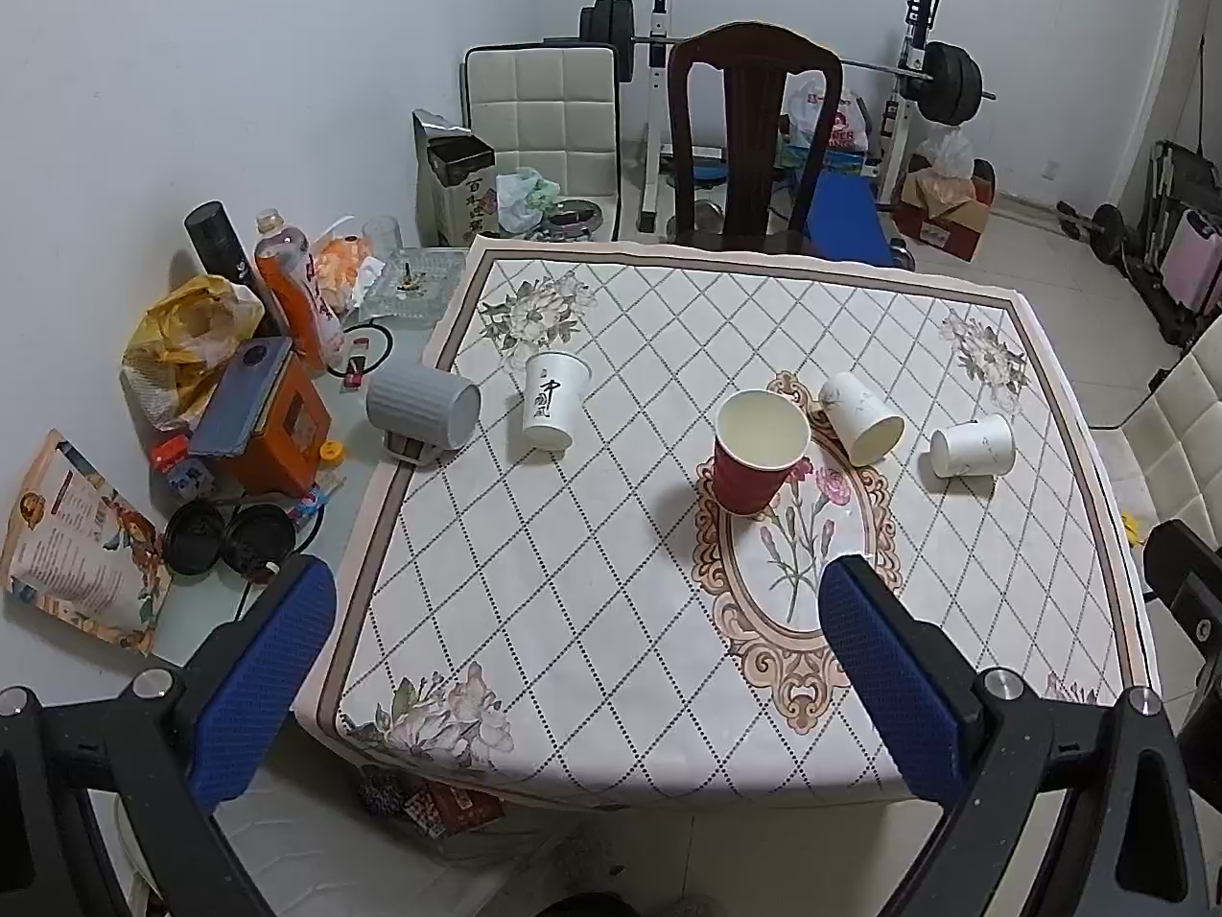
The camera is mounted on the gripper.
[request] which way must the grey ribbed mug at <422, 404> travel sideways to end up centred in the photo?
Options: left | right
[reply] right
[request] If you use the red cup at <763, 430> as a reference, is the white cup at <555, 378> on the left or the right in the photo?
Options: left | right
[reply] left
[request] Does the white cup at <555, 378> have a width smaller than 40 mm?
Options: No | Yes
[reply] No
